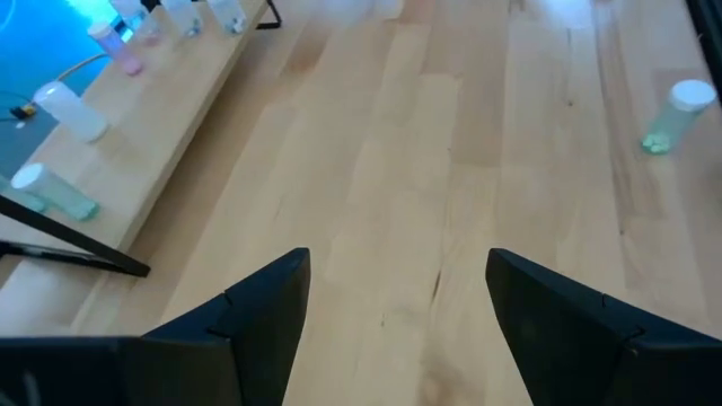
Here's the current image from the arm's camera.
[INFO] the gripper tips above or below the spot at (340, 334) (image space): above
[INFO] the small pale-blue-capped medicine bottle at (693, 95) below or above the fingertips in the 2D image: above
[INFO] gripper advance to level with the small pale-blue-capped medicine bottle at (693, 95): 190 millimetres
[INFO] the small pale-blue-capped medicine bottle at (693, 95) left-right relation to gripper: right
